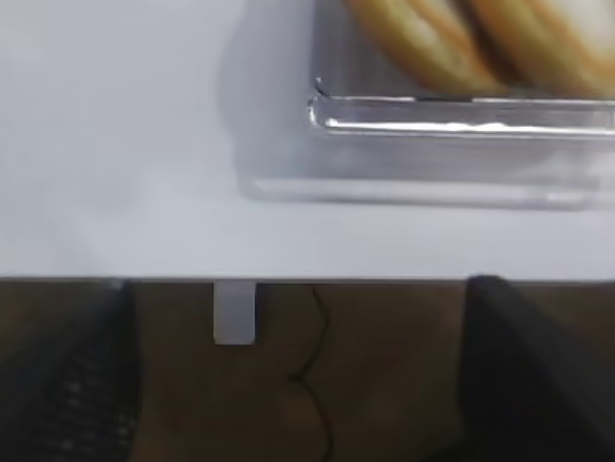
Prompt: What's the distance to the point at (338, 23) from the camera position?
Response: 307 mm.

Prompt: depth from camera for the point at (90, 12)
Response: 324 mm.

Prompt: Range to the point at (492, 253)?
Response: 293 mm.

